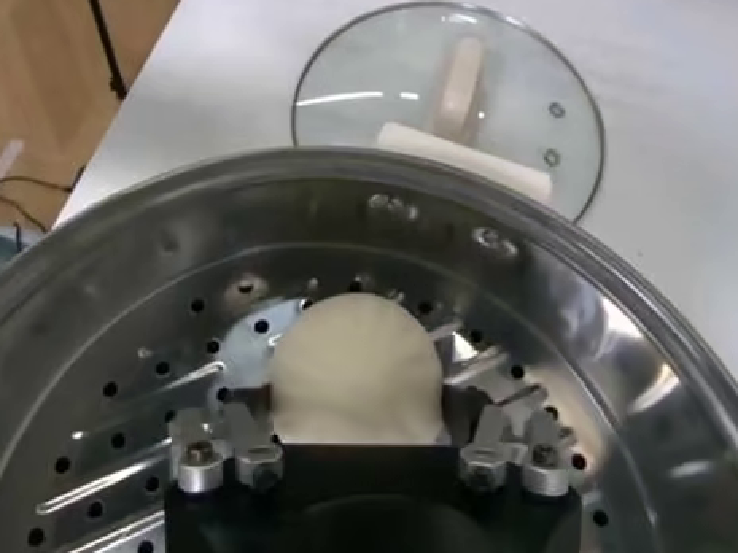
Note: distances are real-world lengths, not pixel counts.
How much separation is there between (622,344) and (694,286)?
280mm

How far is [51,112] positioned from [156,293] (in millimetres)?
1387

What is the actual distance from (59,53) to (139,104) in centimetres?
122.6

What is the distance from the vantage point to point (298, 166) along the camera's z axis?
0.20m

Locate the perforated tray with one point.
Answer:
(158, 437)

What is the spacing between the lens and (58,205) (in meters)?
1.23

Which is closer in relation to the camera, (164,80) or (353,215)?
(353,215)

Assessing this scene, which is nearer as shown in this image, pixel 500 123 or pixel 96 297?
pixel 96 297

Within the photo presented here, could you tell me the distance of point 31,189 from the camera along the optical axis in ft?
4.07

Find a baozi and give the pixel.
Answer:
(353, 367)

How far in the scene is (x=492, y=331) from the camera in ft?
0.81

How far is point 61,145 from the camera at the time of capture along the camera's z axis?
129.2 centimetres

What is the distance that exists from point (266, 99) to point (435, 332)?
32.1cm

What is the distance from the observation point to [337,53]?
50.0 centimetres

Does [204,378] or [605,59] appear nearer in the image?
[204,378]

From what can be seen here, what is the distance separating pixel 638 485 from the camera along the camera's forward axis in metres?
0.21

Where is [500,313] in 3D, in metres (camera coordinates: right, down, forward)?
(0.059, 0.017, 0.245)

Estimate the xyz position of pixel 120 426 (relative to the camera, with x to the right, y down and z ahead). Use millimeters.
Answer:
(-110, 66, 224)

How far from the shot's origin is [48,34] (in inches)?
55.80
